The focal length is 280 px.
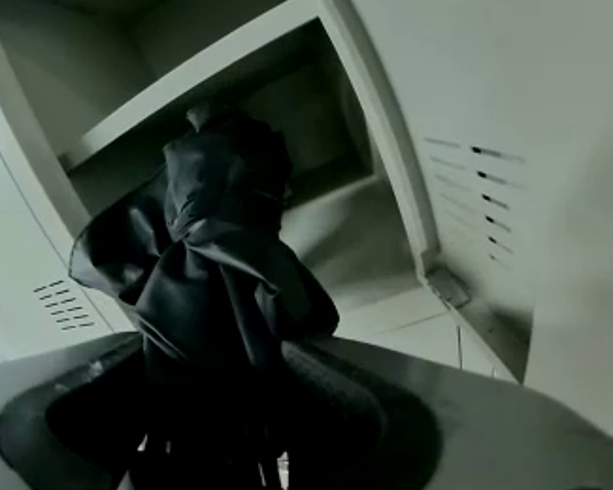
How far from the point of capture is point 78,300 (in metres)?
0.28

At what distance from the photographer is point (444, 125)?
0.15m

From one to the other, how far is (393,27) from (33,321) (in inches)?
21.99

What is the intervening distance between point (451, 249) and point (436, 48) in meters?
0.14

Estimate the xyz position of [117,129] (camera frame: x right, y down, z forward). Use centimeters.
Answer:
(-17.6, -10.8, 21.5)

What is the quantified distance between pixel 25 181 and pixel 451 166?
1.273 ft

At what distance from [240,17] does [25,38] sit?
45.2cm

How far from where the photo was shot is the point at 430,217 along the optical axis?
0.748ft

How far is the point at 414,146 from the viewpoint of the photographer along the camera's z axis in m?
0.20

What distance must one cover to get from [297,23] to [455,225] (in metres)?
0.19

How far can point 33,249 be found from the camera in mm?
249

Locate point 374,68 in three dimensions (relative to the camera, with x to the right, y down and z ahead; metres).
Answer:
(0.054, -0.118, 0.181)

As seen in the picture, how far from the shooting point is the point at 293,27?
0.612 ft

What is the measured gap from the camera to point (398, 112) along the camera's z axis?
19.4 centimetres

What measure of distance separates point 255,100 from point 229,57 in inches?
15.36

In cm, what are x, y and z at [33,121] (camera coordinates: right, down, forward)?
(-29.3, -12.8, 19.6)

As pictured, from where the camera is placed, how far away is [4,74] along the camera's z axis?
161mm

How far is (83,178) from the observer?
0.26 meters
